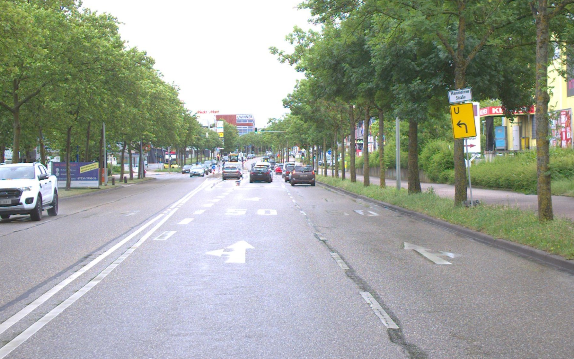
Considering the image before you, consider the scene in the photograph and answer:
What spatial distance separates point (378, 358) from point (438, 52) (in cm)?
3117

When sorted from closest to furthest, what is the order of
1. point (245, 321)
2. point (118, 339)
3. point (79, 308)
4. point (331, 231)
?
point (118, 339) → point (245, 321) → point (79, 308) → point (331, 231)

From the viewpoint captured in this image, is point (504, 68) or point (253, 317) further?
point (504, 68)

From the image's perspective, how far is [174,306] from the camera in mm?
11896

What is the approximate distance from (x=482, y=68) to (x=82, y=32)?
21382 mm

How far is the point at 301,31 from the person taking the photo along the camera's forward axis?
67403mm

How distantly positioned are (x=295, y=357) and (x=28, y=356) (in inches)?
83.6

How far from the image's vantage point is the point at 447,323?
10.8 meters

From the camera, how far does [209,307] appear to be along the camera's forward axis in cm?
1184

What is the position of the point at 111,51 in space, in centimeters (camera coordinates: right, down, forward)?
(-828, -601, 5196)

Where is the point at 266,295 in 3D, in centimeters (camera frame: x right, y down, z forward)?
(-24, 139, 1322)

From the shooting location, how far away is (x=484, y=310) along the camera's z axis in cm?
1177

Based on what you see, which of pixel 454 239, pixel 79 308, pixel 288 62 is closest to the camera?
pixel 79 308

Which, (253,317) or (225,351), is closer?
(225,351)

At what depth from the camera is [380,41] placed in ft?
126

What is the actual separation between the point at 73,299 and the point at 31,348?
3.55m

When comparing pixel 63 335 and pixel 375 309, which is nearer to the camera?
pixel 63 335

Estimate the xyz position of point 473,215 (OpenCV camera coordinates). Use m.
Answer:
(4.60, 0.87, 27.22)

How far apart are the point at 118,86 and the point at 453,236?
31737 mm

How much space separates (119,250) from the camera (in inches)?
766

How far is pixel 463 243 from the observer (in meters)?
22.1

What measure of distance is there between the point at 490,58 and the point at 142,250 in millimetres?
20171

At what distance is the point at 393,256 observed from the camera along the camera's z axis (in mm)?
18690
